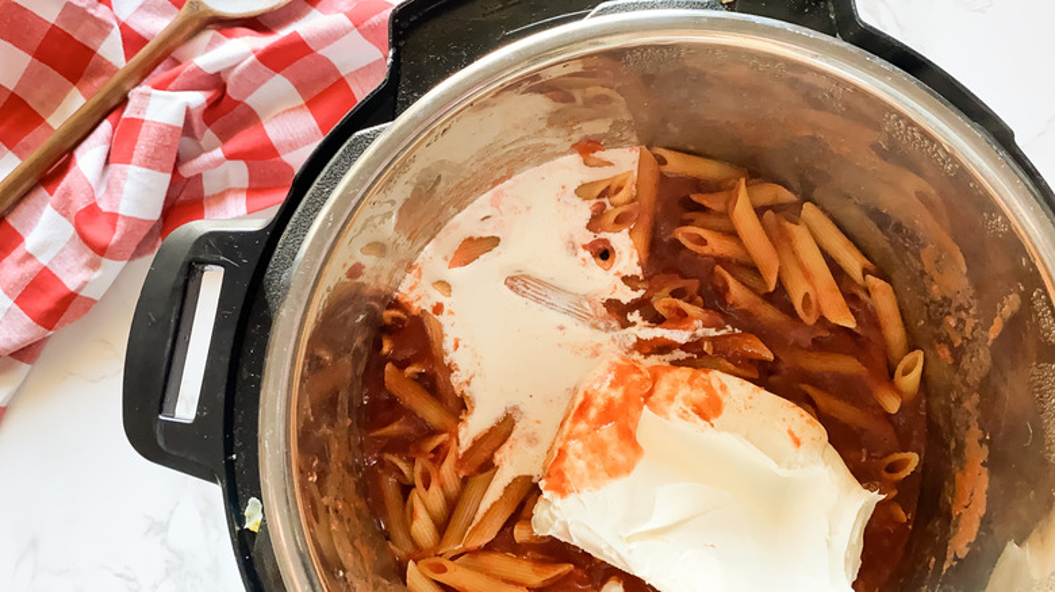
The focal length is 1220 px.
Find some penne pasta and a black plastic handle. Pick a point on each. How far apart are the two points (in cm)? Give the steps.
Penne pasta: pixel (514, 568), depth ~ 44.1 cm
Black plastic handle: pixel (172, 342), depth ~ 39.5 cm
Offset in the image plane ~ 13.9 cm
Depth offset = 44.1 - 39.5 = 4.6 cm
Total distance = sqrt(offset in the image plane**2 + depth offset**2) = sqrt(13.9**2 + 4.6**2) = 14.6 cm
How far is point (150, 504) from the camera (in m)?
0.50
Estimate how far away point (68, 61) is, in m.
0.51
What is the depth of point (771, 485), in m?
0.44
